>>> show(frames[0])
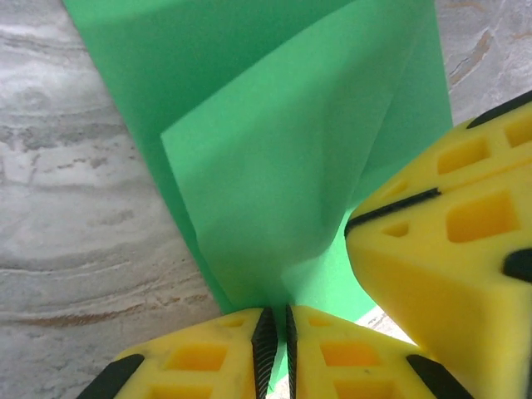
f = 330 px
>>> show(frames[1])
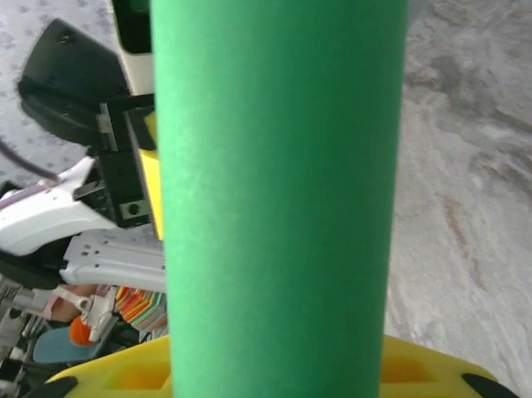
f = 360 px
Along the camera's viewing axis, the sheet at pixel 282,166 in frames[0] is 8.3 cm out.
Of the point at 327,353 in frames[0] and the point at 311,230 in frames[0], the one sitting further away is the point at 311,230 in frames[0].
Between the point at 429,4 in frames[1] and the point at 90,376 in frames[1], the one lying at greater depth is the point at 429,4 in frames[1].
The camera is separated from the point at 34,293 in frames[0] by 6.6 cm.
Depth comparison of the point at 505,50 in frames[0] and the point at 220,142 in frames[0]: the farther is the point at 505,50 in frames[0].
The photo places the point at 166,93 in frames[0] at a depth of 6.9 cm.
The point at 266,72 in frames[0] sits 7.7 cm from the camera.
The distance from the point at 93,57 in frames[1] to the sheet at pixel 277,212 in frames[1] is 22.8 cm.
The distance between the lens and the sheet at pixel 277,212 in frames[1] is 4.8 cm.
